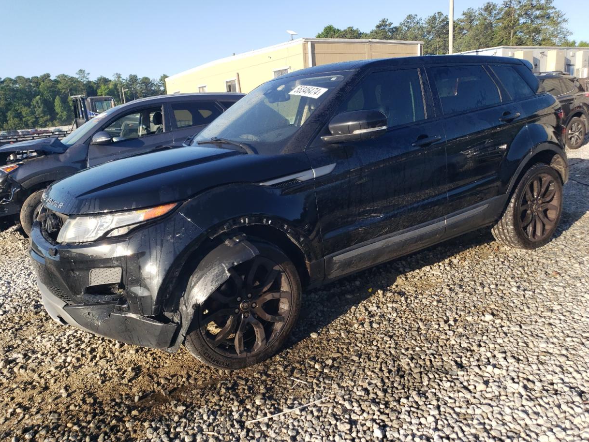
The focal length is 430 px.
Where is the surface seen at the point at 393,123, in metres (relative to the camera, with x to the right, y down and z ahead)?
(0.79, -0.78, 3.47)

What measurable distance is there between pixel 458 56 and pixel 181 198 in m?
3.14

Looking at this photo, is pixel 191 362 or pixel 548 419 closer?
pixel 548 419

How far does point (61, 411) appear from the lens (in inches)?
99.9

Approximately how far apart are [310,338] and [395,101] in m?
1.99

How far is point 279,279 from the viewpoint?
9.39 feet

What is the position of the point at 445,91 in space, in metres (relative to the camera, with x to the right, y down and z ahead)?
(1.33, -1.14, 3.82)

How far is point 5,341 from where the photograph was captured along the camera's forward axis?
347 cm

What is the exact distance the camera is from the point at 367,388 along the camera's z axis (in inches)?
99.3

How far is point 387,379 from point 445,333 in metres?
0.69

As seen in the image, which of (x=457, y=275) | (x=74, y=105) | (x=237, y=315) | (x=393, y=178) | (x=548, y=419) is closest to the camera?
(x=548, y=419)

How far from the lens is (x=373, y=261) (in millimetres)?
3337

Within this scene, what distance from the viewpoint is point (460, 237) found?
16.3ft

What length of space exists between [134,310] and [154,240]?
16.4 inches

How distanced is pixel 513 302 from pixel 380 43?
1093 inches

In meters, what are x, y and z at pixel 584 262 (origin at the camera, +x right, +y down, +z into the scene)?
(2.70, 0.38, 4.05)

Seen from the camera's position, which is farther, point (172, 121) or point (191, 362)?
point (172, 121)

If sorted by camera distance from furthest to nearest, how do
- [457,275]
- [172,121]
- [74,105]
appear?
1. [74,105]
2. [172,121]
3. [457,275]

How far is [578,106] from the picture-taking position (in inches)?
415

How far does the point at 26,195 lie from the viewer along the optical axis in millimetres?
6184

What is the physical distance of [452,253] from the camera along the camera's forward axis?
4529 mm

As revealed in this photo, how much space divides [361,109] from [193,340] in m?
2.09

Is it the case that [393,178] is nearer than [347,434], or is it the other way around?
[347,434]
